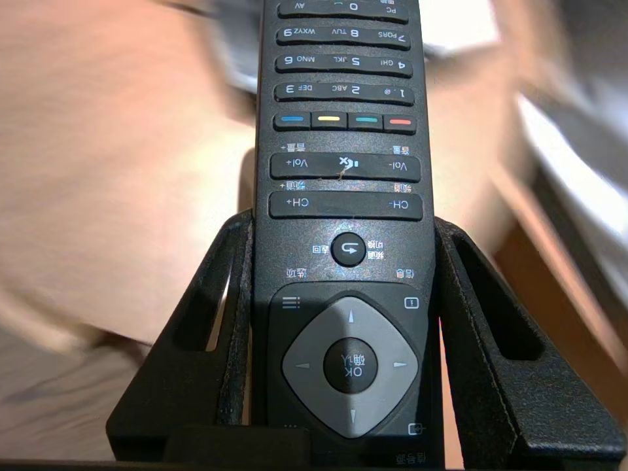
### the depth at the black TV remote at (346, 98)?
about 0.104m

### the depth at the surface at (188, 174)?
about 0.262m

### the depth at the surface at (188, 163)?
about 0.263m

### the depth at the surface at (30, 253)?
about 0.232m

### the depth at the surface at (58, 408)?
about 0.752m

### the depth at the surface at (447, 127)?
about 0.296m

